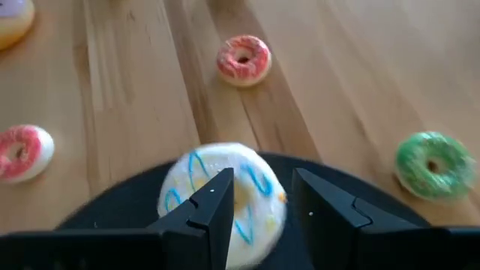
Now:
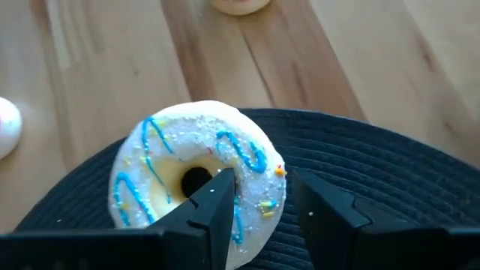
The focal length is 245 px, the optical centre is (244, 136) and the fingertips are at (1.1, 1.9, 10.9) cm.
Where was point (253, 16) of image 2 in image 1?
[249, 89]
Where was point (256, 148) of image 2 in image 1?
[265, 177]
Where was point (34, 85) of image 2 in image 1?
[69, 121]
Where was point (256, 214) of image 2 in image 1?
[264, 226]
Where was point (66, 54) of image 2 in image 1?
[101, 101]
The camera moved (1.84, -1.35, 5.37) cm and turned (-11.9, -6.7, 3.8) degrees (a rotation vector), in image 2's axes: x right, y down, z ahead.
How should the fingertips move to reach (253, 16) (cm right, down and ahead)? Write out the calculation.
In image 1: (249, 89)
Lens distortion: small
With the camera's turn undone = (249, 89) rotated by (11.9, 6.7, -3.8) degrees = (274, 31)
Shift in x = 274 - 253 = 21 px
Pixels from centre = 274 - 244 = 30 px
Depth = (focal length * move right - pixels from centre * move ahead) / shift = (245 * 1.84 - 30 * 5.37) / 21 = (450.8 - 161.1) / 21 = 289.7 / 21 = 13.8 cm
Right of the camera = (x - centre x) * depth / focal length = (253 - 244) * 13.8 / 245 = 0.5 cm
Down from the camera = (y - centre y) * depth / focal length = (16 - 136) * 13.8 / 245 = -6.8 cm
From the fingertips = (right, down, depth) - fingertips = (0.5, -6.8, 13.8) - (1.1, 1.9, 10.9) = (-0.6, -8.7, 2.9) cm
Is that point where the fingertips would close? no
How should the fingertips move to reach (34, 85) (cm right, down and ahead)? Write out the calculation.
In image 1: (69, 121)
Lens distortion: small
With the camera's turn undone = (69, 121) rotated by (11.9, 6.7, -3.8) degrees = (103, 82)
Shift in x = 103 - 34 = 69 px
Pixels from centre = 103 - 244 = -141 px
Depth = (focal length * move right - pixels from centre * move ahead) / shift = (245 * 1.84 - (-141) * 5.37) / 69 = (450.8 - (-757.17)) / 69 = 1207.97 / 69 = 17.5 cm
Right of the camera: about -15.3 cm
Down from the camera: about -3.7 cm
From the fingertips = (right, down, depth) - fingertips = (-15.3, -3.7, 17.5) - (1.1, 1.9, 10.9) = (-16.4, -5.6, 6.6) cm
Is that point where the fingertips would close? no
